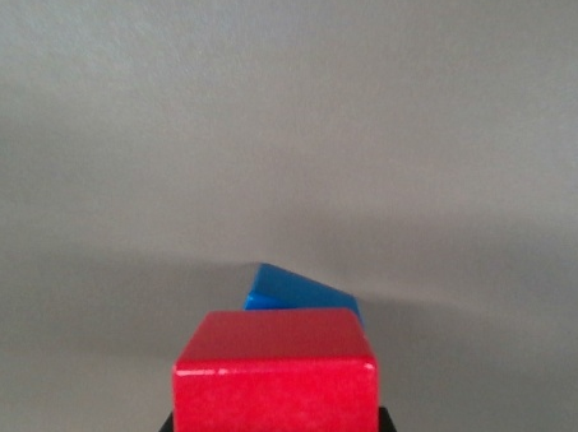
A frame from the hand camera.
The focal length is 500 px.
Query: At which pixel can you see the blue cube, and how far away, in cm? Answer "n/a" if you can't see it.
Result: 297,292, 21 cm
